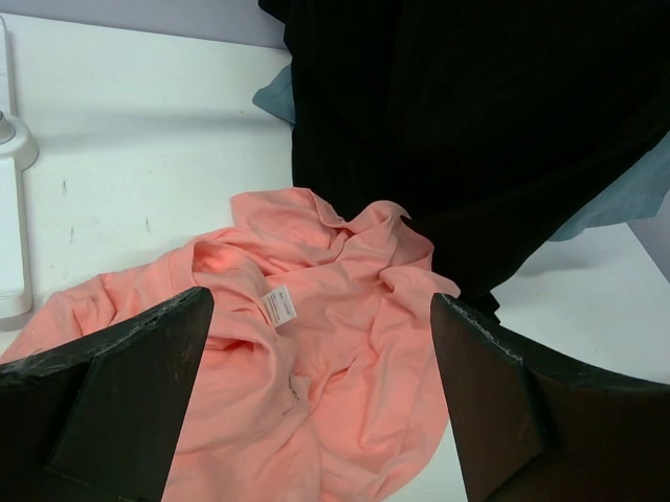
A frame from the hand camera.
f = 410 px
How far is it, along the gripper's heading, from the fingertips to the salmon-pink cloth t-shirt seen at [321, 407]? Answer: The salmon-pink cloth t-shirt lies ahead of the gripper tips, along the gripper axis, by 4.3 centimeters.
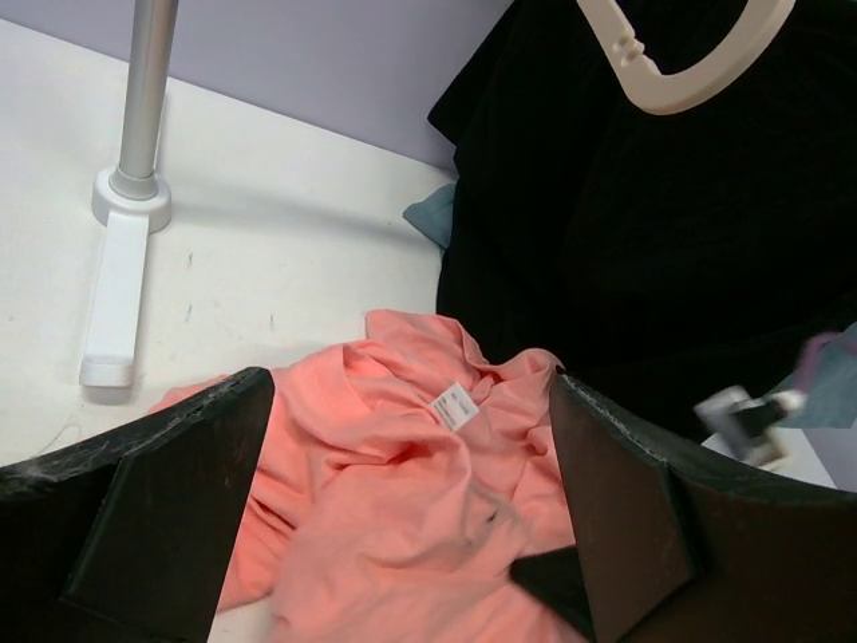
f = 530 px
How far is it, along the gripper's heading, from the fingertips to the salmon-pink cloth t-shirt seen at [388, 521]? Answer: The salmon-pink cloth t-shirt lies ahead of the gripper tips, along the gripper axis, by 2.0 centimeters.
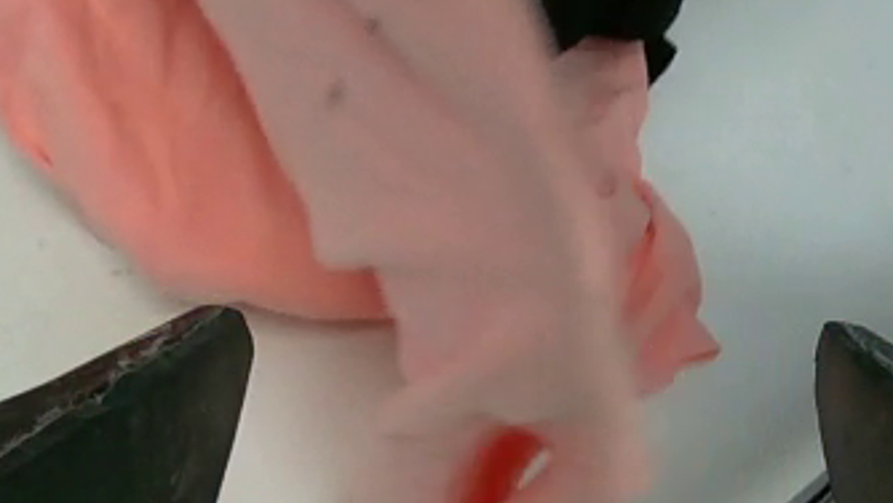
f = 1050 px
How far is it, along the gripper's heading, from the fingertips to the salmon-pink cloth t-shirt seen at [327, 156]? Answer: The salmon-pink cloth t-shirt lies ahead of the gripper tips, along the gripper axis, by 9.3 centimeters.
